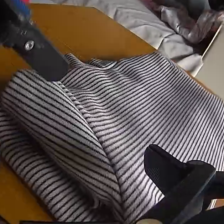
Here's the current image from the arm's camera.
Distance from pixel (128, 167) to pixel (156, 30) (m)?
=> 1.100 m
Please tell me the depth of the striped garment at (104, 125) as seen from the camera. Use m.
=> 0.191 m
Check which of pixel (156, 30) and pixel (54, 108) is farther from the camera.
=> pixel (156, 30)
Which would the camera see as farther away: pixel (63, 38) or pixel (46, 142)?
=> pixel (63, 38)
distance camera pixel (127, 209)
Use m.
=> 0.157 m
